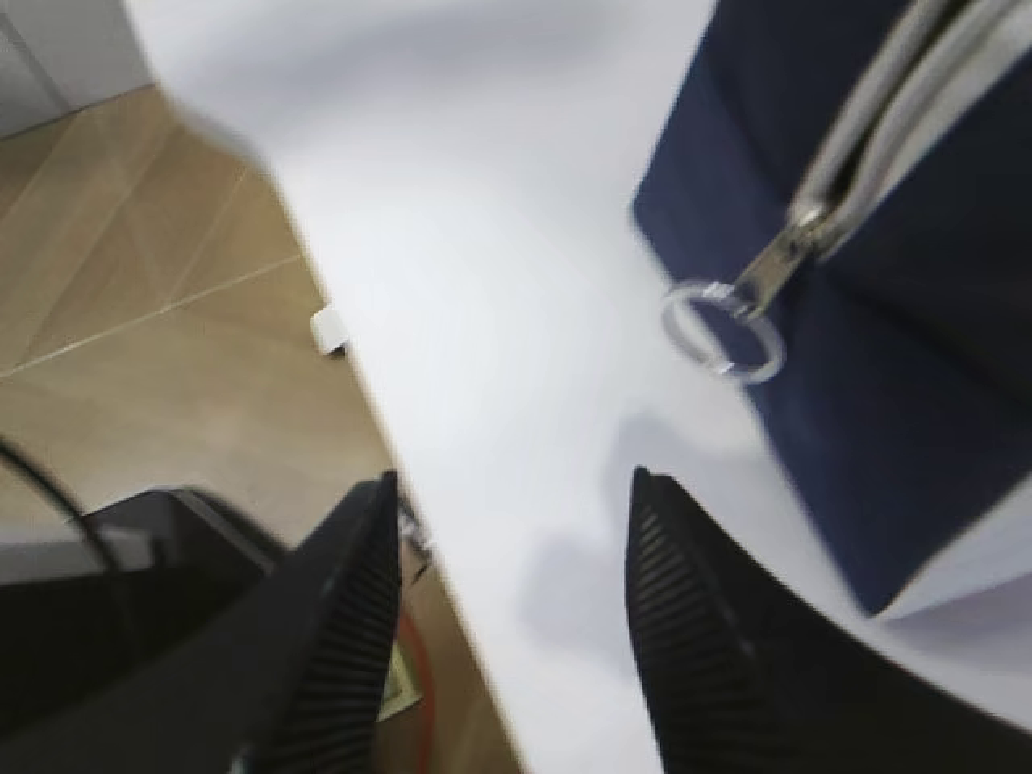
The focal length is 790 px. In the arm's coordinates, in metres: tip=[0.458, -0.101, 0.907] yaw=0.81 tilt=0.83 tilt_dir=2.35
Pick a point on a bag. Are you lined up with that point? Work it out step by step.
Bag: pixel (873, 120)
Spot straight below the gripper: (493, 600)
Error right in the image ≈ 0.054 m
Error up in the image ≈ 0.056 m
Image right, in the arm's axes = (cos(yaw), sin(yaw)) = (cos(0.81), sin(0.81)) = (0.689, 0.724)
Image up, in the arm's axes = (-sin(yaw), cos(yaw)) = (-0.724, 0.689)
Move = error right × image right + error up × image up = 0.054 × (0.689, 0.724) + 0.056 × (-0.724, 0.689) = (-0.003, 0.078) m
New position = tip + move = (0.458, -0.101) + (-0.003, 0.078) = (0.455, -0.023) m
Distance to move = √((-0.003)² + 0.078²) = 0.078 m
Lined up (within 0.02 m)? 0.078 ≥ 0.02, so no
